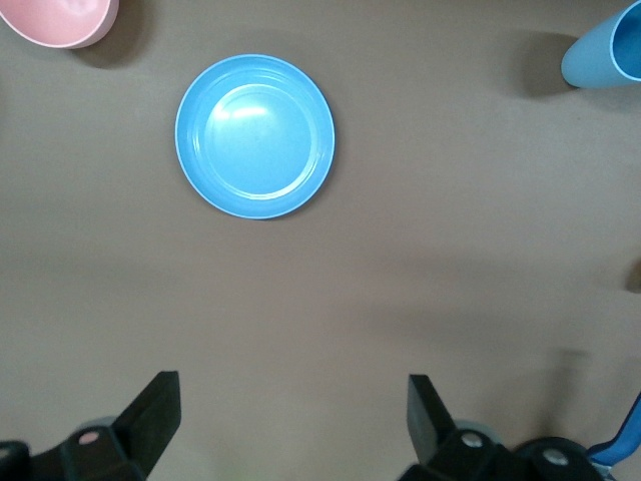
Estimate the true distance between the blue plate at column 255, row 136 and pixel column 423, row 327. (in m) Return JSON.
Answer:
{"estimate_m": 0.348}
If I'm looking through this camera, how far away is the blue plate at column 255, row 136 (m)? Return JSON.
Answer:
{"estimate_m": 0.494}
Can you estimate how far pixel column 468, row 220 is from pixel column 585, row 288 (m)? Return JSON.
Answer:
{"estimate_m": 0.198}
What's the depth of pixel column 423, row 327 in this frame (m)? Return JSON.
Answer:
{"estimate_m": 0.554}
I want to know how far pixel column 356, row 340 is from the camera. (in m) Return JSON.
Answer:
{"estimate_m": 0.558}
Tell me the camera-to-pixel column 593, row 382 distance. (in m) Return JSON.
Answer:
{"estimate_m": 0.571}
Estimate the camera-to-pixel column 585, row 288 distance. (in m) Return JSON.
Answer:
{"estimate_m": 0.540}
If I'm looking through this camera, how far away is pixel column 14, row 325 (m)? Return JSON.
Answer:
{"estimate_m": 0.558}
